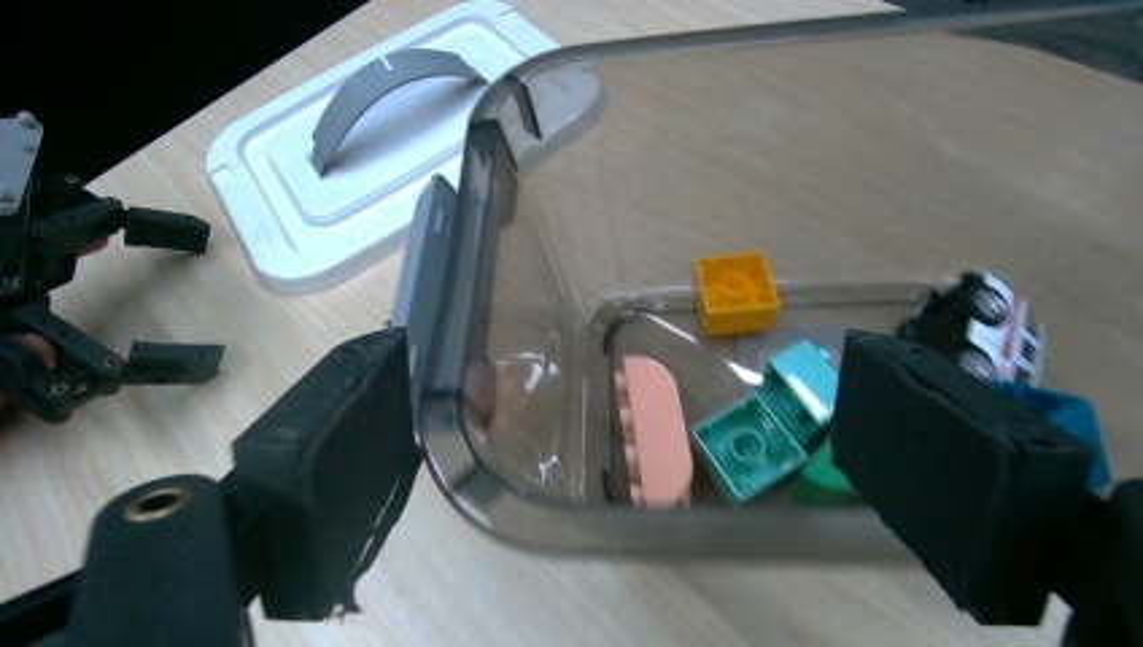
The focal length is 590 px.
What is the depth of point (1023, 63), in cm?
19.2
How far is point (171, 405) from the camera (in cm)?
30.4
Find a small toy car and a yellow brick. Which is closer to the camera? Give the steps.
Small toy car: at (982, 327), depth ≈ 21.6 cm
Yellow brick: at (737, 292), depth ≈ 26.6 cm
Comparison: 21.6 < 26.6
Closer to the camera: small toy car
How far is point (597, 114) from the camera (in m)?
0.215
